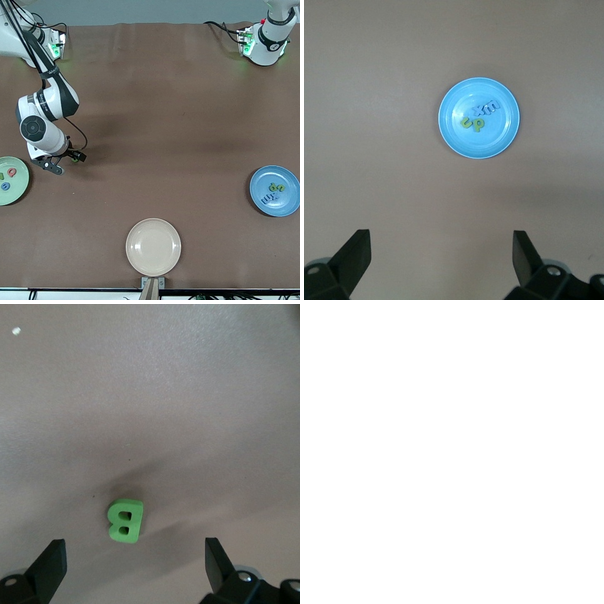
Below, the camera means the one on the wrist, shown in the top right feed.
Can I get the width of the blue plate at pixel [454, 134]? Tell me briefly.
Answer: For the blue plate at pixel [454, 134], the width is 7.9 inches.
